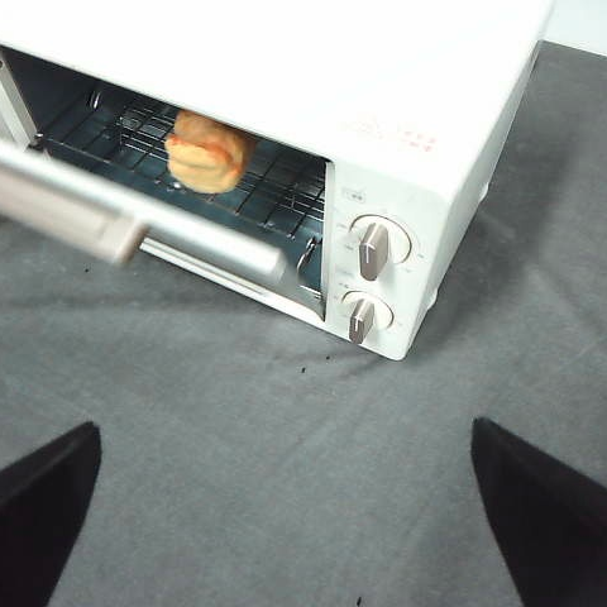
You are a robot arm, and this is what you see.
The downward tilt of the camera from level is 57°.
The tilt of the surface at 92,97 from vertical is 3°.
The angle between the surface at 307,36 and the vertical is 89°.
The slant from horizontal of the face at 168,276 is 0°.
